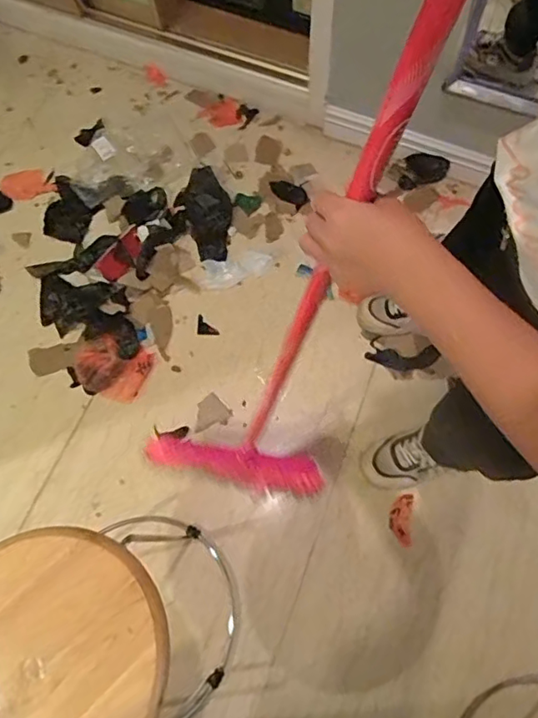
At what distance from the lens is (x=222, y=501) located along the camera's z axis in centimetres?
113.9

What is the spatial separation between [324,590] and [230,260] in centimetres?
71.7

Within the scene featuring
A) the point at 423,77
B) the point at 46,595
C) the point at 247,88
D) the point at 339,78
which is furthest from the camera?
the point at 247,88

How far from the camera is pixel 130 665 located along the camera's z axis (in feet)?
2.166

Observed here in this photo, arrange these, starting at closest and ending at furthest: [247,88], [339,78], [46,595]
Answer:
[46,595], [339,78], [247,88]

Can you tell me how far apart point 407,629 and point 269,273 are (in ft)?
2.479

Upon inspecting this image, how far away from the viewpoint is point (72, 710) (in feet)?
2.151

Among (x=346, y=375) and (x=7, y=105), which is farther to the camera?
(x=7, y=105)

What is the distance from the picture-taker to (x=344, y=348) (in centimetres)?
122.4

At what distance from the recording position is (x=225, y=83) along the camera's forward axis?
1420mm

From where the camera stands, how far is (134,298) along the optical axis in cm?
124.7

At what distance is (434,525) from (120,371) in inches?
28.23

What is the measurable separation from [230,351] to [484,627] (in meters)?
0.716

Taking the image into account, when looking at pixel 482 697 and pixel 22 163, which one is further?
pixel 22 163

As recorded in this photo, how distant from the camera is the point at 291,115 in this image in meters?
1.426

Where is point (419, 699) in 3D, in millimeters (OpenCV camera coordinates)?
(264, 577, 1000)

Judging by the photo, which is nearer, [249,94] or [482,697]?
[482,697]

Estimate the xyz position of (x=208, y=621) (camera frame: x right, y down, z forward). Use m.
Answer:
(-0.105, 0.469, 1.074)

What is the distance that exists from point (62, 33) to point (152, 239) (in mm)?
751

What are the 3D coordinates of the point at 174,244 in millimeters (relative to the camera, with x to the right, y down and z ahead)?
(-221, -277, 1296)

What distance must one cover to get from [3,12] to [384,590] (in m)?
1.815

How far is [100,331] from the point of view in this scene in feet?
4.044

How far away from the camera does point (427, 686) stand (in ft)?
3.289
